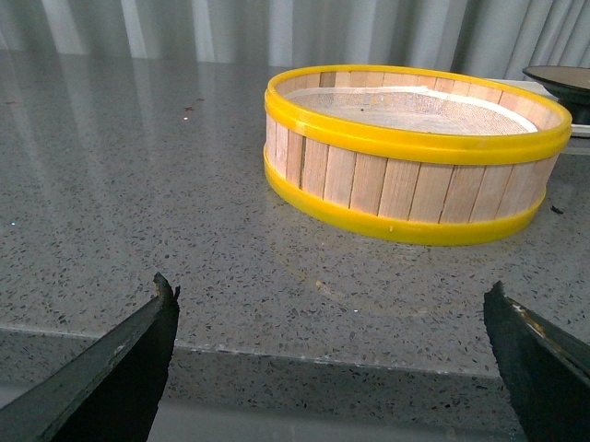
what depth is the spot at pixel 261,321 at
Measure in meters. 0.165 meters.
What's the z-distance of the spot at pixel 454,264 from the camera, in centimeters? 20.6 centimeters.
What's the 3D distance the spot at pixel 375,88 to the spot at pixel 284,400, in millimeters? 317 millimeters.
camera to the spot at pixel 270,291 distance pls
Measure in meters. 0.182 meters.
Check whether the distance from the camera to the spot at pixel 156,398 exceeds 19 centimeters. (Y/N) N.
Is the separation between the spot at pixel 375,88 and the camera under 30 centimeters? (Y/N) N.
